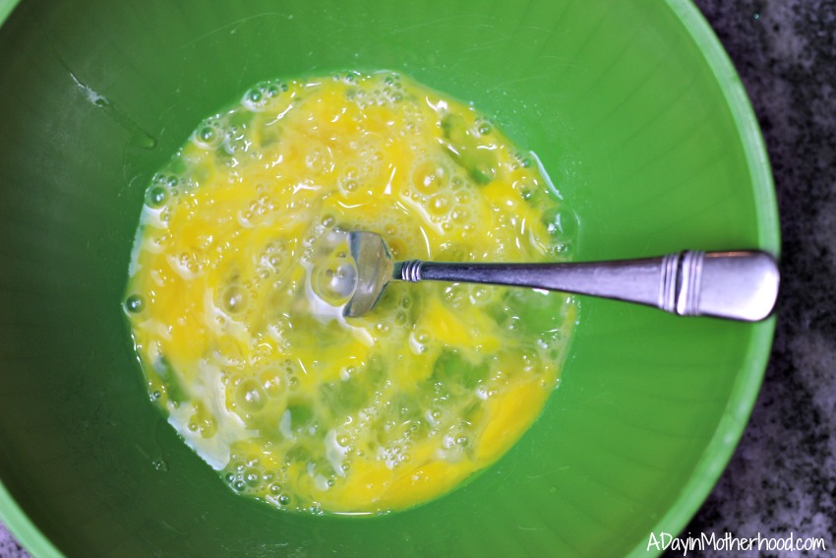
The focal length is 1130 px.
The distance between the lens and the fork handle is 11.8 inches.
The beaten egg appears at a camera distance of 14.8 inches.
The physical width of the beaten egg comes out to 5.6 inches.
